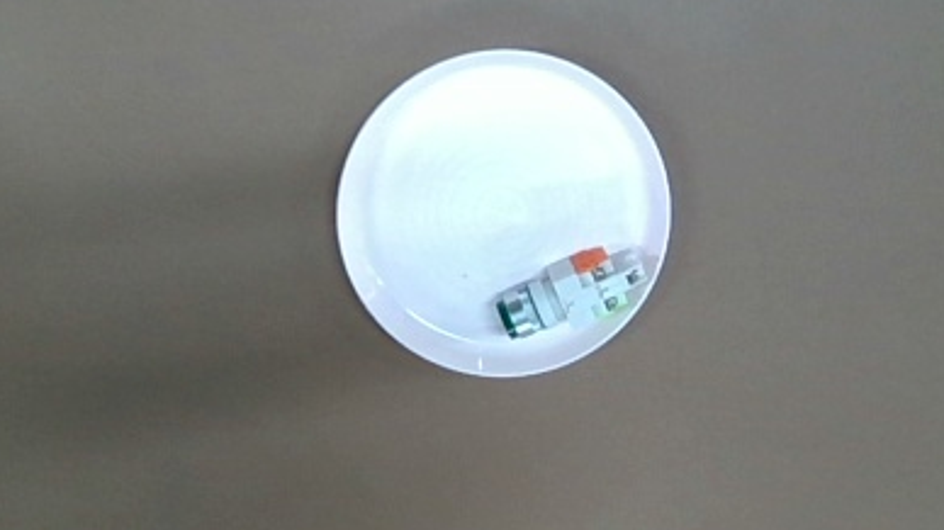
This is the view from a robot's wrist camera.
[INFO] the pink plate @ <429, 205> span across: 7 inches
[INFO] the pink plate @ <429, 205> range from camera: 21 inches
